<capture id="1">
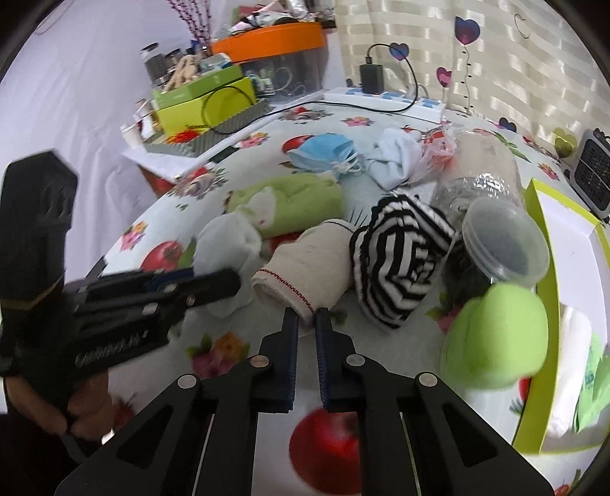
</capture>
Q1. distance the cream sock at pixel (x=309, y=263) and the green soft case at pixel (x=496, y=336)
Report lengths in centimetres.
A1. 10.4

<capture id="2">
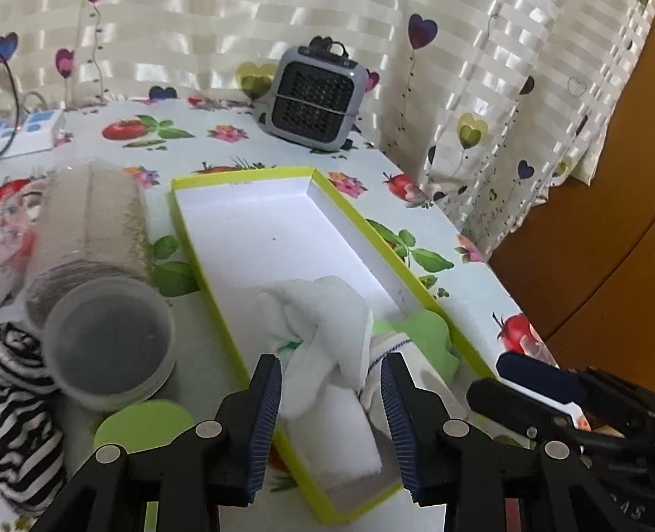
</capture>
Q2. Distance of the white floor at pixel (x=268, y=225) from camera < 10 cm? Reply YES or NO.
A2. NO

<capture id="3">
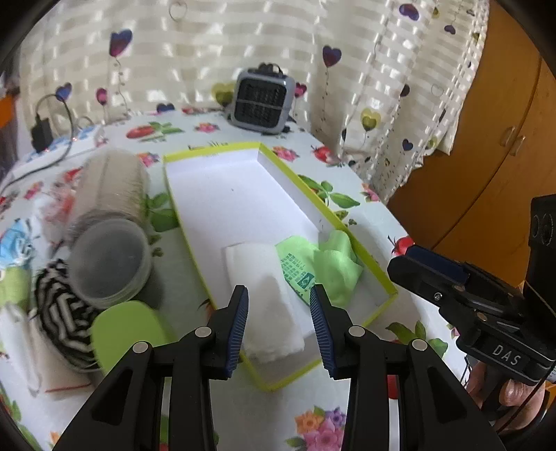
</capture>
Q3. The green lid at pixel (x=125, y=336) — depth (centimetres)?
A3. 8.7

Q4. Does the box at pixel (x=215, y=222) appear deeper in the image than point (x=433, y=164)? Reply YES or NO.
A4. NO

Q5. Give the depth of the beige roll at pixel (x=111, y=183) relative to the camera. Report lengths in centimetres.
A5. 15.0

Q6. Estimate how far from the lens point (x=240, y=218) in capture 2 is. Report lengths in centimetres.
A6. 30.4

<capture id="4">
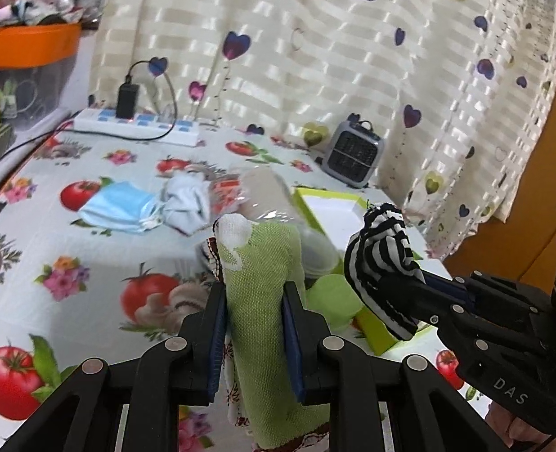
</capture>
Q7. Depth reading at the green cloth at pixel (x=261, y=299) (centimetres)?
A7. 10.4

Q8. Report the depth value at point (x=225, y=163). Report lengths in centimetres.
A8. 49.9

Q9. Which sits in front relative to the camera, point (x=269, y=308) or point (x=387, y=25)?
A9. point (x=269, y=308)

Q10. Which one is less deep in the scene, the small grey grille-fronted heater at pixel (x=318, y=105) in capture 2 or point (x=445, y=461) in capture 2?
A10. point (x=445, y=461) in capture 2

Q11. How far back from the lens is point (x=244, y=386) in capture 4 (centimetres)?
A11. 9.6

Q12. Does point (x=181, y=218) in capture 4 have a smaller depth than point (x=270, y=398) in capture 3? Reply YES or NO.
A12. NO

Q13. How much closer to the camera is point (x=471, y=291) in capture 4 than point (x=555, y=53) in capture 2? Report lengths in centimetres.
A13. 42.5

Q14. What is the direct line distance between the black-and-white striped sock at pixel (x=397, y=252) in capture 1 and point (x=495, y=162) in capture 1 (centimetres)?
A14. 13.5

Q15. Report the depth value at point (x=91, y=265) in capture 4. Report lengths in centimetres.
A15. 23.3

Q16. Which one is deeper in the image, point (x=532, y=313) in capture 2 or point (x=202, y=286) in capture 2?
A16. point (x=532, y=313) in capture 2

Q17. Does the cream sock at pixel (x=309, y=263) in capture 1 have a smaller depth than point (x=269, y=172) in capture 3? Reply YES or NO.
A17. YES

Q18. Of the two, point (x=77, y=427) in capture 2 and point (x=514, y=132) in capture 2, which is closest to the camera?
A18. point (x=77, y=427) in capture 2

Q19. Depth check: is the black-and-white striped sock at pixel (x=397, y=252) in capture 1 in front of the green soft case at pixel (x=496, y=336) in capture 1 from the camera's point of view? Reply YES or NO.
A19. NO

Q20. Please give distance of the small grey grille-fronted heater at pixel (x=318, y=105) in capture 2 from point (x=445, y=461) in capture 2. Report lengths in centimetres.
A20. 43.0

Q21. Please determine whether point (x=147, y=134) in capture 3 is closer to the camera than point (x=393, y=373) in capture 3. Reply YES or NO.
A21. NO

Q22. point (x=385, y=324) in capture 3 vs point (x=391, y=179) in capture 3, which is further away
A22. point (x=391, y=179) in capture 3

